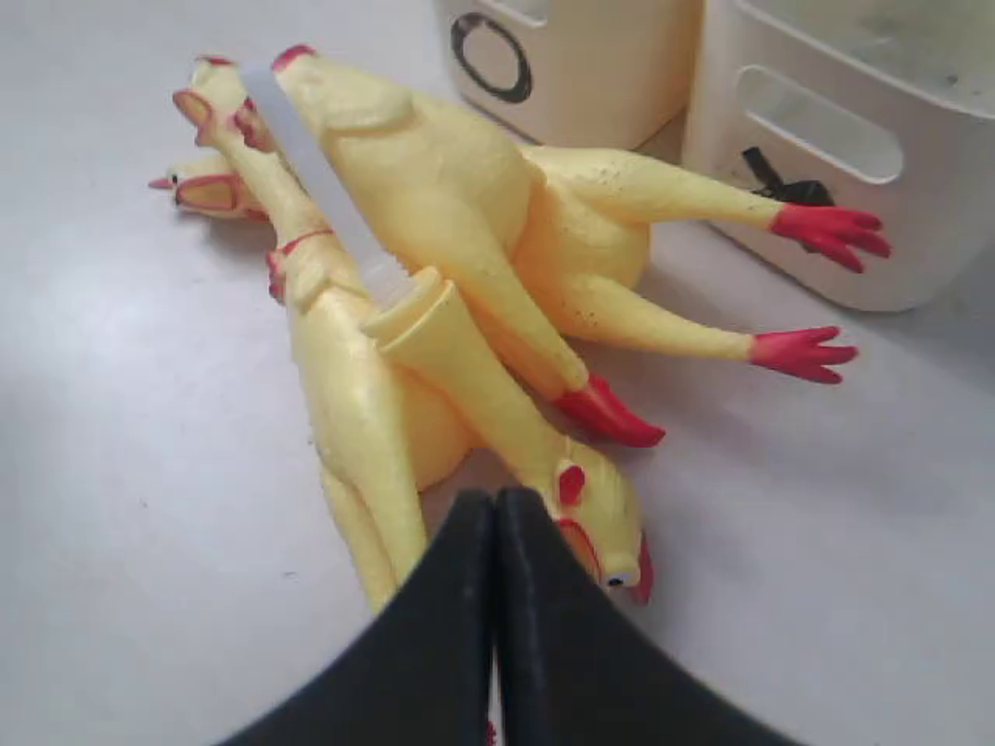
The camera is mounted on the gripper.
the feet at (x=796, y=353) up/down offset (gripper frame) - down by 4.5 cm
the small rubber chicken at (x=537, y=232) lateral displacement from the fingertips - right by 2.3 cm
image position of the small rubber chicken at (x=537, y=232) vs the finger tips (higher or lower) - higher
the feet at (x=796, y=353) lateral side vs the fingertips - right
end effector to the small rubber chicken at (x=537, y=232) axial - 24.8 cm
